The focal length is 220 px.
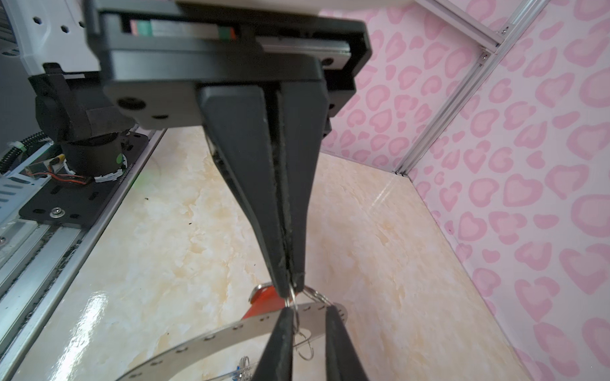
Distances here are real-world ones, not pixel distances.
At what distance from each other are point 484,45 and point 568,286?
0.530 metres

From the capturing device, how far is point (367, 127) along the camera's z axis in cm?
71.3

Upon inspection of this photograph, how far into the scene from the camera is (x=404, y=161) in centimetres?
79.4

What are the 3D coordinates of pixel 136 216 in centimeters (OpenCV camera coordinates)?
(-24.4, 3.6, 33.0)

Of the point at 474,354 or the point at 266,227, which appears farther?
the point at 474,354

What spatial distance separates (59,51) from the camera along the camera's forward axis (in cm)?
23.6

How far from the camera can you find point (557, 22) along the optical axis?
0.488 meters

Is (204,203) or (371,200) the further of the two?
(371,200)

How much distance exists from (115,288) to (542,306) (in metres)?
0.703

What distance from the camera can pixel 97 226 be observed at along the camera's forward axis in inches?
11.89

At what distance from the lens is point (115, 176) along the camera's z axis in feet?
1.133

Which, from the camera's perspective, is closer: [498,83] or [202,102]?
[202,102]

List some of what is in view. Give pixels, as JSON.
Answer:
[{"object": "red tag", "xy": [264, 298]}, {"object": "keyring", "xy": [297, 317]}]

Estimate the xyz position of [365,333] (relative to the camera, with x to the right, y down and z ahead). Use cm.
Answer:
(9.3, 20.3, 33.8)

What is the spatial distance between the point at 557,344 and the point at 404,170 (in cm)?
53.3

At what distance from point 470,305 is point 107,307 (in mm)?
610

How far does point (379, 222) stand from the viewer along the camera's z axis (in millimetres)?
534

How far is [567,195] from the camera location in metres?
0.419
